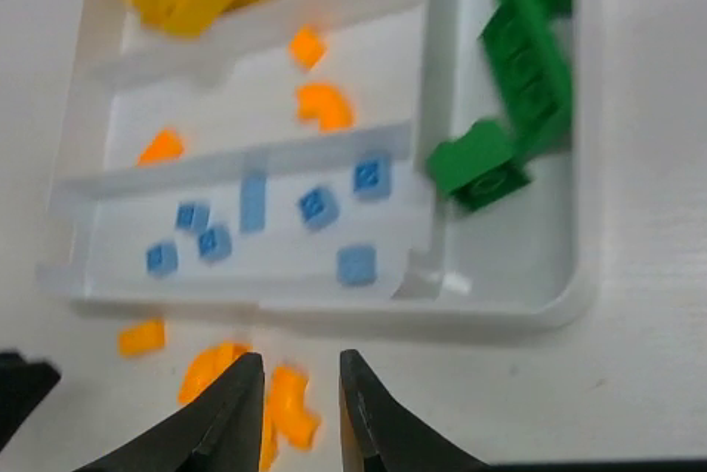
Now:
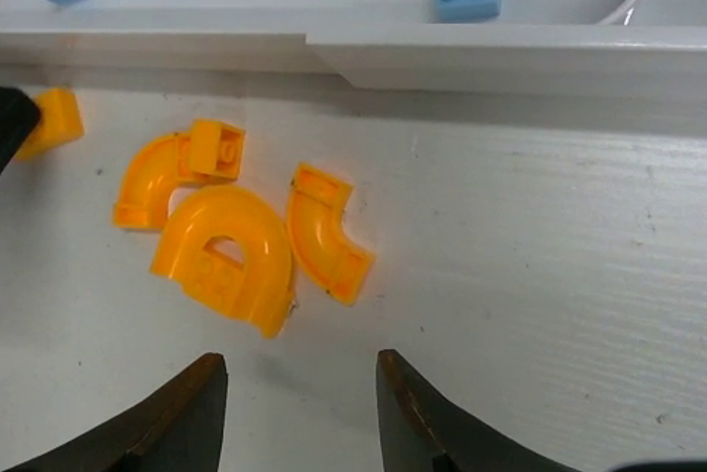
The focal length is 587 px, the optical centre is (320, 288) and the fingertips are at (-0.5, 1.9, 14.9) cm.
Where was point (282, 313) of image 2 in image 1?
[270, 457]
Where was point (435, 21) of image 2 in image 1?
[346, 284]
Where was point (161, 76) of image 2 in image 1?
[209, 313]
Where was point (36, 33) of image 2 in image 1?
[144, 298]
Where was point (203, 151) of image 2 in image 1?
[225, 360]
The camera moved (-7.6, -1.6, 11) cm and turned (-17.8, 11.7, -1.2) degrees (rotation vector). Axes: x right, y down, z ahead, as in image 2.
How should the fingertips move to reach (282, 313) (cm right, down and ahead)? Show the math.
In image 1: (270, 457)
Lens distortion: small
Without the rotation = (270, 457) rotated by (17.8, -11.7, 1.2) degrees = (147, 270)
Disparity in x = 147 − 282 = -135 px
Pixels from centre = 147 − 320 = -173 px
Depth = (focal length × move right − pixels from centre × move ahead) ÷ disparity = (587 × (-7.6) − (-173) × 11) ÷ (-135) = (-4461.2 − (-1903)) ÷ (-135) = -2558.2 ÷ (-135) = 18.9 cm
Right of the camera = (x − centre x) × depth ÷ focal length = (282 − 320) × 18.9 ÷ 587 = -1.2 cm
Down from the camera = (y − centre y) × depth ÷ focal length = (313 − 288) × 18.9 ÷ 587 = 0.8 cm
Offset = (right, down, depth) − fingertips = (-1.2, 0.8, 18.9) − (-0.5, 1.9, 14.9) = (-0.7, -1.1, 4.0) cm
Between the fingers? no
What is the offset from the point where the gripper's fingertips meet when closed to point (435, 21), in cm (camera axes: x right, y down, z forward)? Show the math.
In image 1: (346, 284)
Lens distortion: small
Without the rotation = (346, 284) rotated by (17.8, -11.7, 1.2) degrees = (225, 92)
Disparity in x = 225 − 435 = -210 px
Pixels from centre = 225 − 320 = -95 px
Depth = (focal length × move right − pixels from centre × move ahead) ÷ disparity = (587 × (-7.6) − (-95) × 11) ÷ (-210) = (-4461.2 − (-1045)) ÷ (-210) = -3416.2 ÷ (-210) = 16.3 cm
Right of the camera = (x − centre x) × depth ÷ focal length = (435 − 320) × 16.3 ÷ 587 = 3.2 cm
Down from the camera = (y − centre y) × depth ÷ focal length = (21 − 288) × 16.3 ÷ 587 = -7.4 cm
Offset = (right, down, depth) − fingertips = (3.2, -7.4, 16.3) − (-0.5, 1.9, 14.9) = (3.7, -9.3, 1.4) cm
Between the fingers? no
